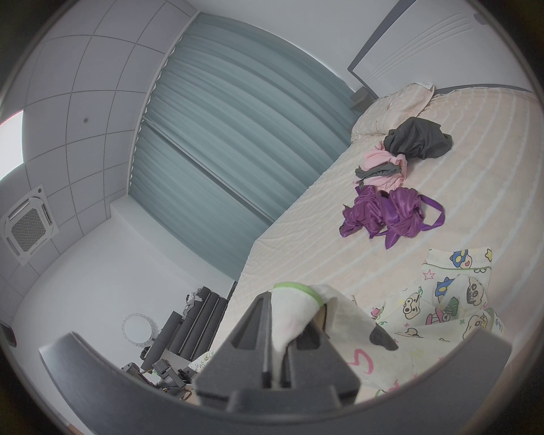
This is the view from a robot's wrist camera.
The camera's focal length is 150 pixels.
Guess how far the point at [291, 96] is from the lens. (Unit: metres) Answer: 1.18 meters
Guess how far the point at [220, 277] is from the lens. (Unit: metres) Answer: 2.54 meters
Guess how far the point at [213, 114] is from the lens. (Unit: metres) Answer: 1.38 meters
Guess how far the point at [343, 286] is from the lens. (Unit: metres) Answer: 0.37 meters
Guess how far the point at [156, 324] is from the lens. (Unit: metres) Answer: 1.59 meters
Guess how far the point at [224, 293] is from the lens. (Unit: metres) Answer: 2.39 meters
